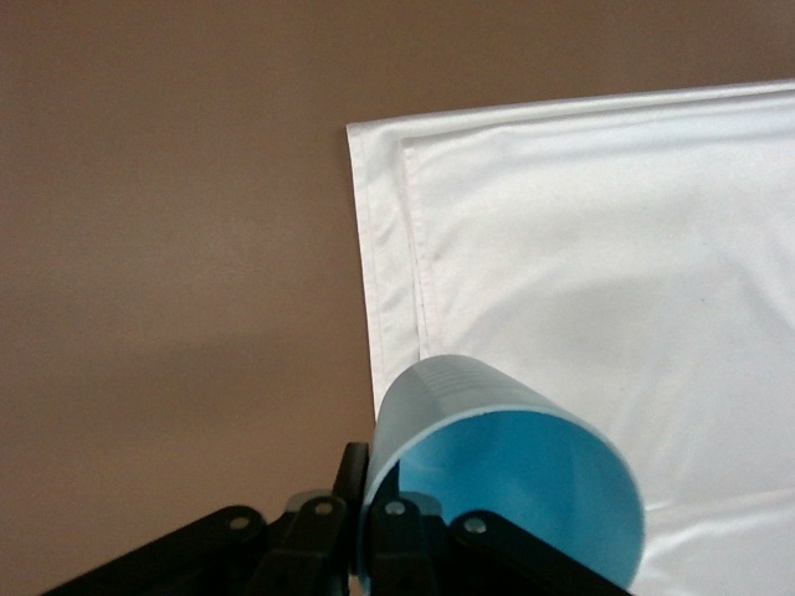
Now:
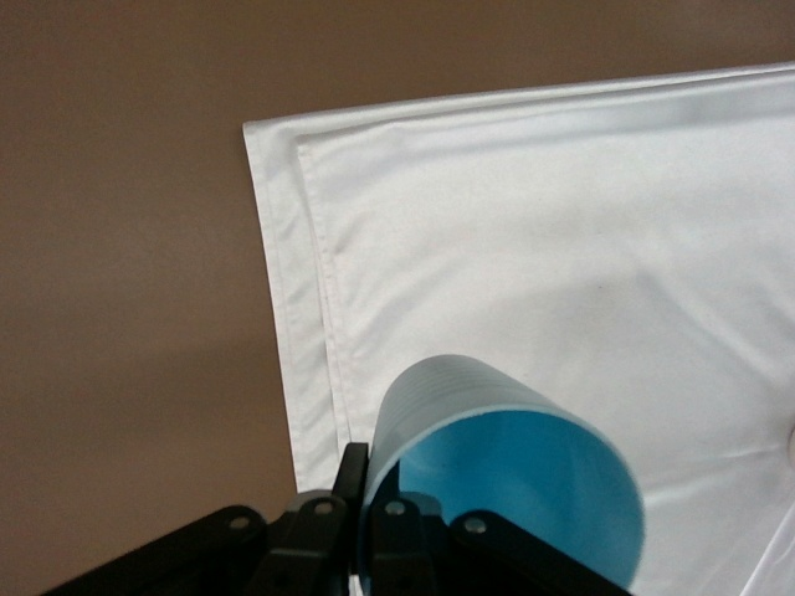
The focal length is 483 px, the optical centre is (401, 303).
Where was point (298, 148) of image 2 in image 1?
[405, 151]
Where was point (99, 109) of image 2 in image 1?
[198, 108]
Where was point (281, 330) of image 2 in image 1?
[374, 338]
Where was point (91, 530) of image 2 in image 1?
hidden
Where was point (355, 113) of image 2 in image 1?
[460, 116]
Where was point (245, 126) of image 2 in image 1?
[349, 127]
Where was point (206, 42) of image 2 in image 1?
[309, 40]
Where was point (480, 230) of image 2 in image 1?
[582, 239]
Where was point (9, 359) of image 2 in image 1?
[98, 360]
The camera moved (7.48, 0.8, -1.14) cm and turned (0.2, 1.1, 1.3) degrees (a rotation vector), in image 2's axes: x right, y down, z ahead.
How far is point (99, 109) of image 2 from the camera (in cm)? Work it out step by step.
Same point in image 1: (198, 108)
Lens distortion: small
Without the rotation = (198, 108) rotated by (-0.2, -1.1, -1.3) degrees = (183, 113)
Parallax in x = 183 − 99 = 84 px
Pixels from centre = 183 − 401 = -218 px
Depth = (focal length × move right − pixels from centre × move ahead) / parallax = (483 × 7.48 − (-218) × (-1.14)) / 84 = (3612.84 − 248.52) / 84 = 3364.32 / 84 = 40.1 cm
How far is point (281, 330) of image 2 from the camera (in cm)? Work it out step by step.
Same point in image 1: (374, 338)
Lens distortion: small
Without the rotation = (374, 338) rotated by (-0.2, -1.1, -1.3) degrees = (366, 340)
Parallax in x = 366 − 281 = 85 px
Pixels from centre = 366 − 401 = -35 px
Depth = (focal length × move right − pixels from centre × move ahead) / parallax = (483 × 7.48 − (-35) × (-1.14)) / 85 = (3612.84 − 39.9) / 85 = 3572.94 / 85 = 42.0 cm
